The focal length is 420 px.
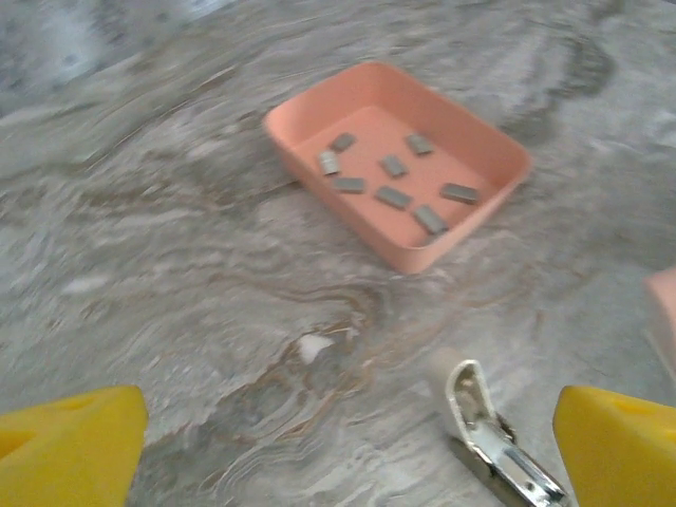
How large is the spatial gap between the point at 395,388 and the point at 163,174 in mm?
269

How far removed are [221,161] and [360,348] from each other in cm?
21.4

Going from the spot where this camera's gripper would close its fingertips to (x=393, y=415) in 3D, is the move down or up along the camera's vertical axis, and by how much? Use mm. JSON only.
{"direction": "down", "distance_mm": 61}

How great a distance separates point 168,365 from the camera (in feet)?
0.881

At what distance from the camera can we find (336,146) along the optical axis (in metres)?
0.366

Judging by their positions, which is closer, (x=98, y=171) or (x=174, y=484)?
(x=174, y=484)

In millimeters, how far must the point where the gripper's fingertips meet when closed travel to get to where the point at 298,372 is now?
177

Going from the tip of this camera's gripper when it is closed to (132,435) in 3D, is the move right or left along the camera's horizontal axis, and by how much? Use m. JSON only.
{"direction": "left", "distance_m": 0.047}

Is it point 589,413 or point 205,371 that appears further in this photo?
point 205,371

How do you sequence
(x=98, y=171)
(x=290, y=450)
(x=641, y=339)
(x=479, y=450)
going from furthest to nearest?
(x=98, y=171) > (x=641, y=339) > (x=290, y=450) > (x=479, y=450)

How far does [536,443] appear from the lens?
234mm

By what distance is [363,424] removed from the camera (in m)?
0.244

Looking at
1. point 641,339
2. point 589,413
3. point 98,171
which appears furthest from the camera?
point 98,171

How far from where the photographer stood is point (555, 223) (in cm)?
31.6

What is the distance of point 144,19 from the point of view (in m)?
0.475

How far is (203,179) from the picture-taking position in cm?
36.0

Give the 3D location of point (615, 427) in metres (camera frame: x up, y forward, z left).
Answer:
(-0.031, 0.073, -0.048)

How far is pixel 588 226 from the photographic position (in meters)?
0.314

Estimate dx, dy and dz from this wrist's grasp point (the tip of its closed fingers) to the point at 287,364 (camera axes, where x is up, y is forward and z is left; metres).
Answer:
(-0.036, 0.173, 0.037)

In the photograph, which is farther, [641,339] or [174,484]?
[641,339]

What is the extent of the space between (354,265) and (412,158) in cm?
11.8

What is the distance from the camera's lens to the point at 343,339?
0.273m

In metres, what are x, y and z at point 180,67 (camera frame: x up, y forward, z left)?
(0.208, 0.457, 0.181)

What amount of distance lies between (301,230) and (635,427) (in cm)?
27.2

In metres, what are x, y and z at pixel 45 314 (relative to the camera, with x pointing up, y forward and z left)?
(-0.043, 0.293, 0.213)

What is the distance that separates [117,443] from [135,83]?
18.05 inches
